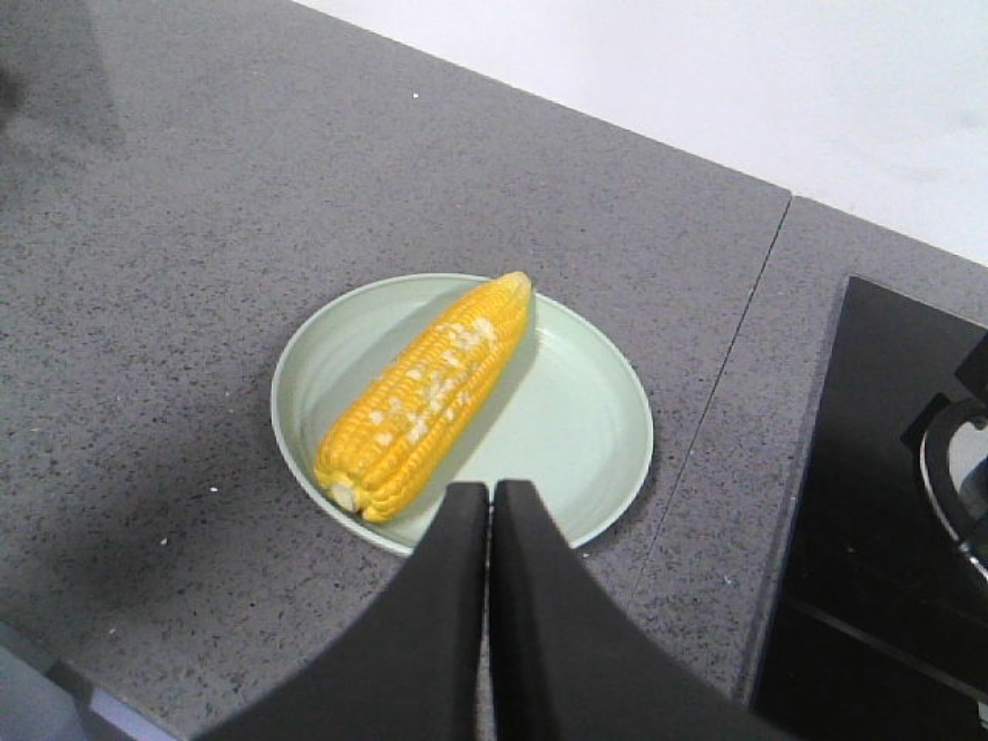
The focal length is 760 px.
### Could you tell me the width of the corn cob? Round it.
Approx. 5 cm.

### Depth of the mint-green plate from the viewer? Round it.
Approx. 42 cm.

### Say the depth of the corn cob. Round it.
Approx. 33 cm.

